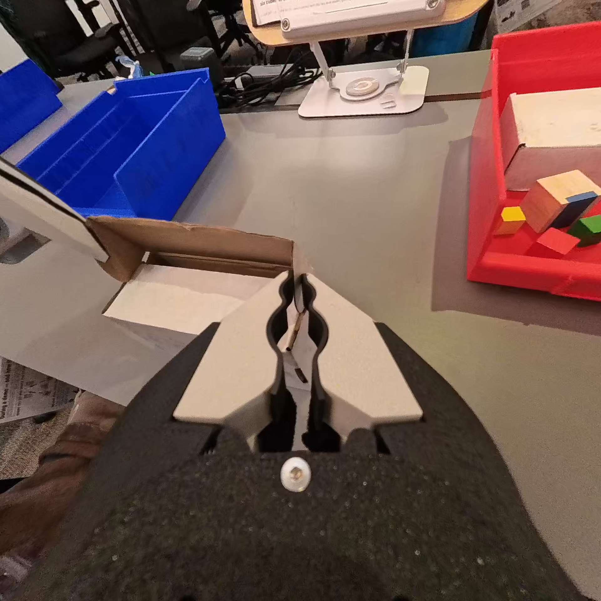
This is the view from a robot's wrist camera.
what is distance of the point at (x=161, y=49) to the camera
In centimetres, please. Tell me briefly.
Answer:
160.0 centimetres or so.
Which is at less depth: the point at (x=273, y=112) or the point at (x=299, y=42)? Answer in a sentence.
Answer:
The point at (x=299, y=42) is closer.
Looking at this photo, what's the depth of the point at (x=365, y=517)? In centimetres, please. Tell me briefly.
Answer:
Somewhere near 4.4 centimetres.
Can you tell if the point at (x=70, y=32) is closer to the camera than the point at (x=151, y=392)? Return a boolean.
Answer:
False
